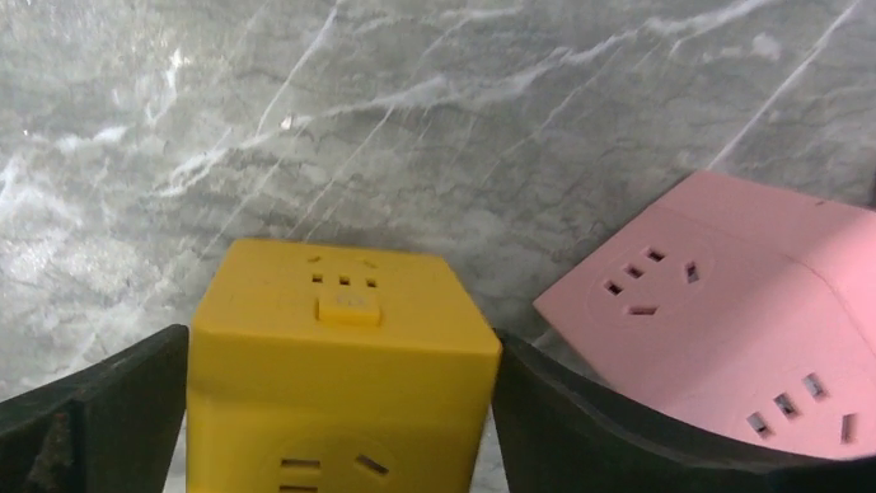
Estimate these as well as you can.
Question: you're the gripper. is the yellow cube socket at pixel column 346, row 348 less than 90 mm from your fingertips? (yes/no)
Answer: Yes.

